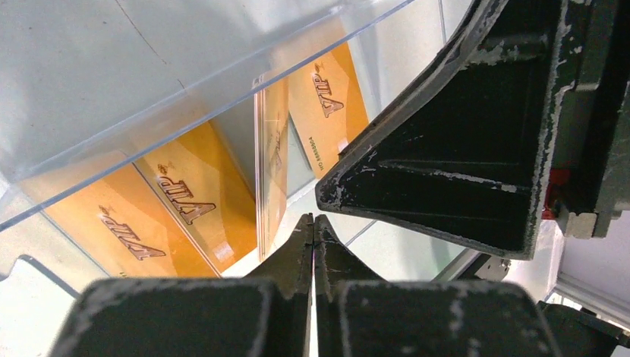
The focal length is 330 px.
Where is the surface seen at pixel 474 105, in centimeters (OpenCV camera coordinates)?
(4.8, -2.2, 9.9)

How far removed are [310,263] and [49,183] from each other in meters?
0.126

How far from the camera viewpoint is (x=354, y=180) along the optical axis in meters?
0.130

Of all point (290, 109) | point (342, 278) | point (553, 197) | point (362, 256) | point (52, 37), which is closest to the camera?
point (342, 278)

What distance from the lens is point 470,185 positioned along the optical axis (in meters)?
0.110

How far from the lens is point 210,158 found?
15.4cm

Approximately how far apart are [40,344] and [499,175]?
213 mm

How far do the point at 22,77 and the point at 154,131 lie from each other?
50mm

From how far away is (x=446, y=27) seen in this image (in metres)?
0.250

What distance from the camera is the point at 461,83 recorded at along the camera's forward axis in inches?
3.88

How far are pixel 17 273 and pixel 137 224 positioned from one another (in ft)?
0.176

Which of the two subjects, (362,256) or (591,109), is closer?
(591,109)

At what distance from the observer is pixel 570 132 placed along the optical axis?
9.3cm

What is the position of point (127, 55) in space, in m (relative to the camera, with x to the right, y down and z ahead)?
(-0.082, -0.054, 0.143)

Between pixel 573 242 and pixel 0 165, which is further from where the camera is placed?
pixel 573 242

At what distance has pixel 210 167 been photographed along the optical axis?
15.5 cm

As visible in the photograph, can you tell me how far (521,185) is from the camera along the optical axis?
0.331ft

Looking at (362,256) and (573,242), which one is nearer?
(362,256)

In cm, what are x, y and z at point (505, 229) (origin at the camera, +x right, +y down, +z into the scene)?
(6.3, 1.7, 10.7)

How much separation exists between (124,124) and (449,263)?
0.346 meters

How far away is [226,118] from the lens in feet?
0.573

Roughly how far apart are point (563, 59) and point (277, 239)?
17.8 cm

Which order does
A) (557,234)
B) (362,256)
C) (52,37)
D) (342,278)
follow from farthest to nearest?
1. (557,234)
2. (362,256)
3. (52,37)
4. (342,278)
